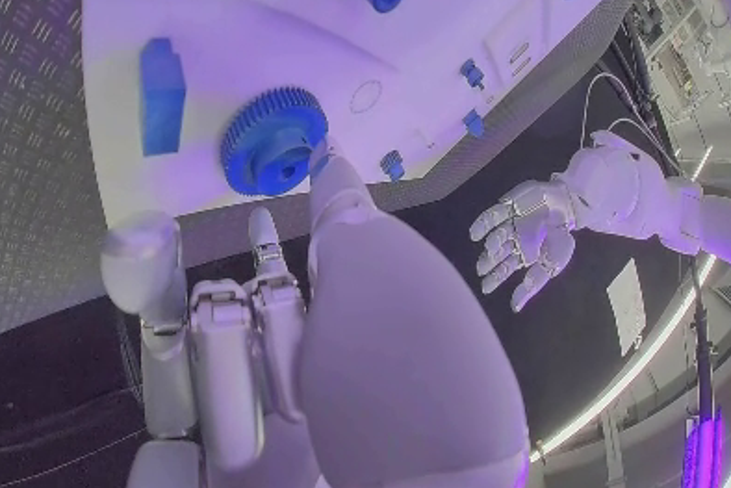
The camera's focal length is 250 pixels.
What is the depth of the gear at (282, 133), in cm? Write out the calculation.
Actual span ~ 5.7 cm
Endpoints: (230, 186), (315, 100)
Span in the image = sqrt((315 - 230)**2 + (186 - 100)**2) = 121 px
Depth = focal length * actual span / span in the image = 250 * 5.7 / 121 = 11.8 cm
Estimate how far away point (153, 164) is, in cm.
9.8
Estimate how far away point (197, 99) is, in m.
0.09
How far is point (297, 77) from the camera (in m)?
0.11
